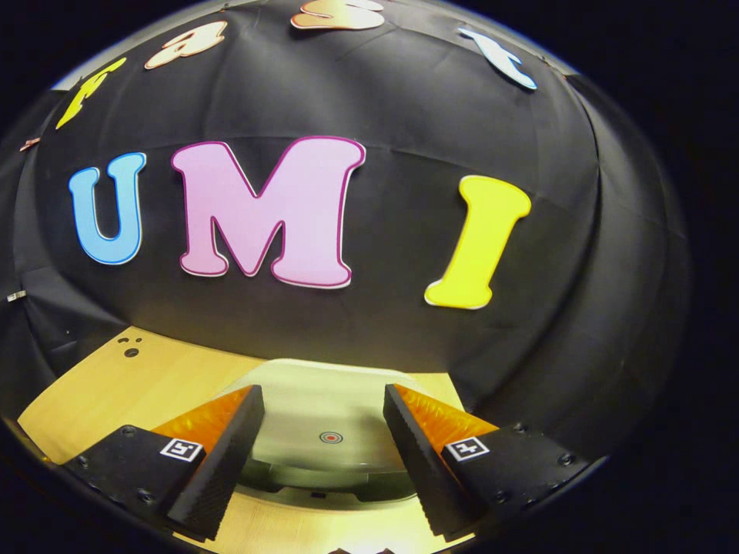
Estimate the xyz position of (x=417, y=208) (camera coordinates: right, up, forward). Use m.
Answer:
(0.085, 0.129, 0.400)

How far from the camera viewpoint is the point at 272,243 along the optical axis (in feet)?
1.36

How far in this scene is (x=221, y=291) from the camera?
460mm

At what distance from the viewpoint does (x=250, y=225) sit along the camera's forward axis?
1.288ft

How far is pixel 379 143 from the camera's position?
346mm

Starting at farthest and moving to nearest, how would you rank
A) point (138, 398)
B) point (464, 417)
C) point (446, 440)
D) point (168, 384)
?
point (168, 384) → point (138, 398) → point (464, 417) → point (446, 440)

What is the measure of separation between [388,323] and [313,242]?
24.4 centimetres

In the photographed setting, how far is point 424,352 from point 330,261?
0.34 metres

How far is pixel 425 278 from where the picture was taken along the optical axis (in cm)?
46.5

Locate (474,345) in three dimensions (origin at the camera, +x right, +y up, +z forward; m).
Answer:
(0.269, -0.187, 0.556)

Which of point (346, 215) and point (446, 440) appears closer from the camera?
point (446, 440)

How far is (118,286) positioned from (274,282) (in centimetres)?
52.5

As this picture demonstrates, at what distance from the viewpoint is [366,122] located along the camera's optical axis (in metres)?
0.33

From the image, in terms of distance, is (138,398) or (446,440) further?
(138,398)

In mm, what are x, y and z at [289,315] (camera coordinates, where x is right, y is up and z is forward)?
(-166, -92, 497)

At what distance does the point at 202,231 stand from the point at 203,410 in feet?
1.38

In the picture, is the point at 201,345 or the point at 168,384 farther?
the point at 201,345

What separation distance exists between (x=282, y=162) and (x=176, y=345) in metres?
0.72

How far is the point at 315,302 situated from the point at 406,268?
0.630ft

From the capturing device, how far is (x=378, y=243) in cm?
42.7

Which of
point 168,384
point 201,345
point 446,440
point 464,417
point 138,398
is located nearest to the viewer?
point 446,440

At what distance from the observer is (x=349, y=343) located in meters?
0.54

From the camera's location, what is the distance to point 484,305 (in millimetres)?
498
